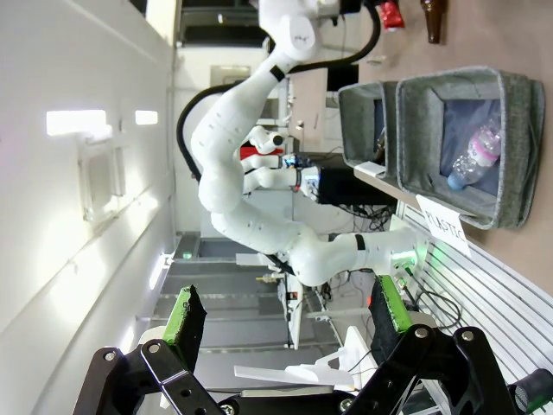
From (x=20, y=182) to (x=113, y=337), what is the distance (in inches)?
81.78

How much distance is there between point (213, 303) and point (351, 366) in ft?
12.244

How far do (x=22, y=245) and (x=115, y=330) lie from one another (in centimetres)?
179.4

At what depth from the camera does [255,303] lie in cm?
460.6

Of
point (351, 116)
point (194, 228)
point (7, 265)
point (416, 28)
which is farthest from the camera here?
point (194, 228)

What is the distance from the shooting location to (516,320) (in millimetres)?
490

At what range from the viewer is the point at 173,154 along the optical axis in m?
5.561

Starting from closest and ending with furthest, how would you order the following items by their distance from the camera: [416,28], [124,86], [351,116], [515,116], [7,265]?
1. [515,116]
2. [416,28]
3. [351,116]
4. [7,265]
5. [124,86]

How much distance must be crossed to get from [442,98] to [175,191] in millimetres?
5755

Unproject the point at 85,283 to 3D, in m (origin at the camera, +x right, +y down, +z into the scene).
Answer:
(-1.715, 0.622, 2.427)

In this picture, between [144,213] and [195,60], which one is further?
[195,60]

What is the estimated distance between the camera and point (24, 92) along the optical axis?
147.2cm

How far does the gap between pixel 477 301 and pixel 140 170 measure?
4.105m

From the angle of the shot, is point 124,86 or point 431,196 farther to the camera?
point 124,86

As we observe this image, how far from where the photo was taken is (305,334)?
13.322 ft

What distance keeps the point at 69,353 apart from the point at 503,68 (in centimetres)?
299.4

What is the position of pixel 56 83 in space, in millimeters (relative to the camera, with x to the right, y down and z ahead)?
(-1679, -993, 1837)

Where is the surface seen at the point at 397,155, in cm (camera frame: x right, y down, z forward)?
(24.2, -11.8, 59.7)

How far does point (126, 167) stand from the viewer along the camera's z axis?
3.441 meters

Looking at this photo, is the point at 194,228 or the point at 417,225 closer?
the point at 417,225

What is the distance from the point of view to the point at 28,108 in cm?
154.0

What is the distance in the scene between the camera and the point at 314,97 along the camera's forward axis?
203.3cm

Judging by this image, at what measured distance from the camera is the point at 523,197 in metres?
0.350
